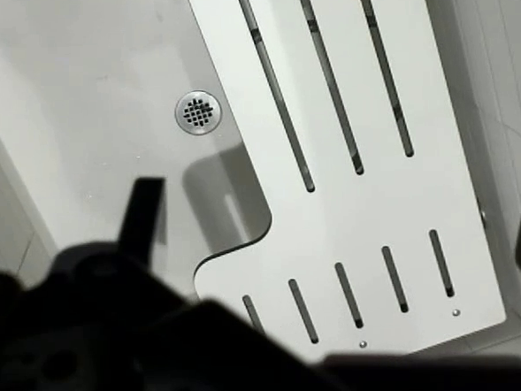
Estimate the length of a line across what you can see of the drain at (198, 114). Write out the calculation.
Actual size ≈ 11.0 cm
Opposite edges: (198, 90), (198, 134)
Size in pixels = 134 - 90 = 44 px
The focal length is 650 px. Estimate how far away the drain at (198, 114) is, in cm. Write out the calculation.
Depth = focal length × actual size / size in pixels = 650 × 11.0 / 44 = 162.5 cm
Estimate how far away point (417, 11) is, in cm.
95.8
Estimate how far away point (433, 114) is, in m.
1.033
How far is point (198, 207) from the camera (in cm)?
165.9
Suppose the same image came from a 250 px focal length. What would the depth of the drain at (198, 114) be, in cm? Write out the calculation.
Depth = focal length × actual size / size in pixels = 250 × 11.0 / 44 = 62.5 cm
